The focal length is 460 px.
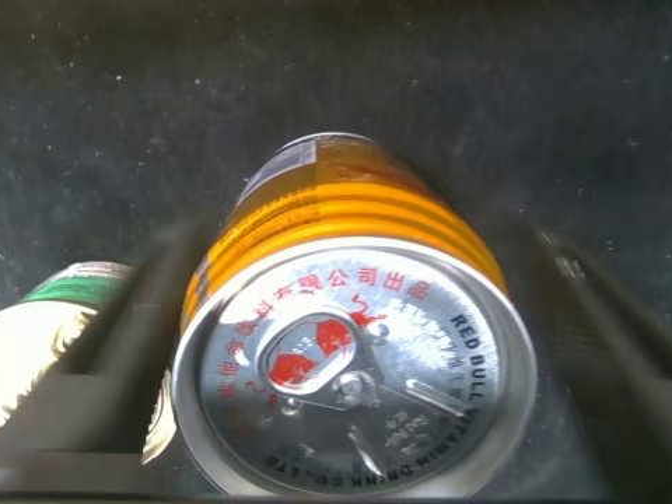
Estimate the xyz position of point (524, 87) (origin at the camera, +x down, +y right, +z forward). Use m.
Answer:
(-0.049, 0.056, 0.137)

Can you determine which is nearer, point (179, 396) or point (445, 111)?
point (179, 396)

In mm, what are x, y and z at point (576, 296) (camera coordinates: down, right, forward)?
(10, 52, 100)

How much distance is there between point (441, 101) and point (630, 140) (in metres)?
0.06

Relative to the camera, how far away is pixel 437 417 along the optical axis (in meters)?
0.09

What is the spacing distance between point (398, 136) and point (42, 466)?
12.0 cm

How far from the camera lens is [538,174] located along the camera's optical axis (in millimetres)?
147

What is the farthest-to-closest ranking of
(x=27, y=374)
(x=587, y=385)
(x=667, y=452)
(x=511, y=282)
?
(x=511, y=282)
(x=27, y=374)
(x=587, y=385)
(x=667, y=452)

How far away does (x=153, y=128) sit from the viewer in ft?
0.46

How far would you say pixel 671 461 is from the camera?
7.2cm

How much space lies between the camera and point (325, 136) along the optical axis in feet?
0.46

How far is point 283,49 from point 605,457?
0.13 meters

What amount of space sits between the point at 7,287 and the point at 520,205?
0.18 m

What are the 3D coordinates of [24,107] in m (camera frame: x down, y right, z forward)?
(-0.044, -0.095, 0.136)

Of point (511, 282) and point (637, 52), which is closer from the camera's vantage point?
point (637, 52)

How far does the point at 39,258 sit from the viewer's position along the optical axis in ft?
0.51

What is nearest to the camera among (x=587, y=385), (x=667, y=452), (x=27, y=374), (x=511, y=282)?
(x=667, y=452)

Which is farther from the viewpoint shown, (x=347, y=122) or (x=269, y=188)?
(x=347, y=122)

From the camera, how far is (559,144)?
0.14 m

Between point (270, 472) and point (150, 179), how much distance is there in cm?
9.9

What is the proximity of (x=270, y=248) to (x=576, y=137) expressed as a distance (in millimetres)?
112

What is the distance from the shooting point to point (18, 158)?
0.463 ft

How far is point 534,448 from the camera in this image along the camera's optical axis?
0.19 m
